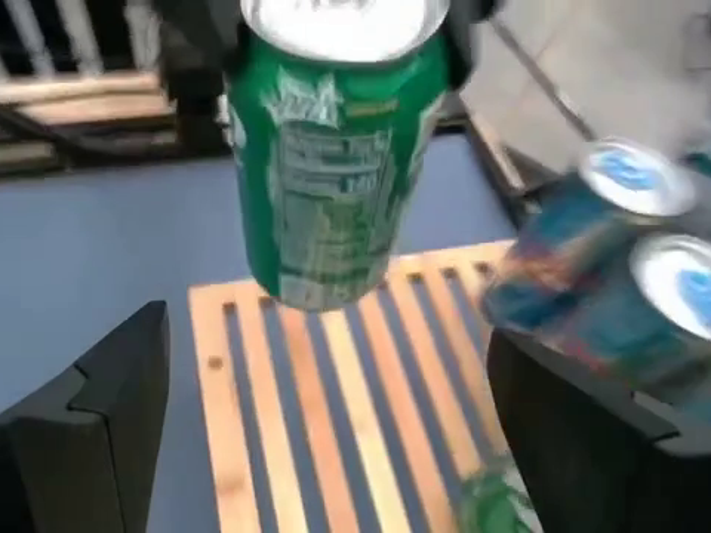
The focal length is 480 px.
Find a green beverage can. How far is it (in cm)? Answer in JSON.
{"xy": [336, 91], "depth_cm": 12.7}
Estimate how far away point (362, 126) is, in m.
0.133
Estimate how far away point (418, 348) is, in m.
0.305
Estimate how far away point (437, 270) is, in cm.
34.4
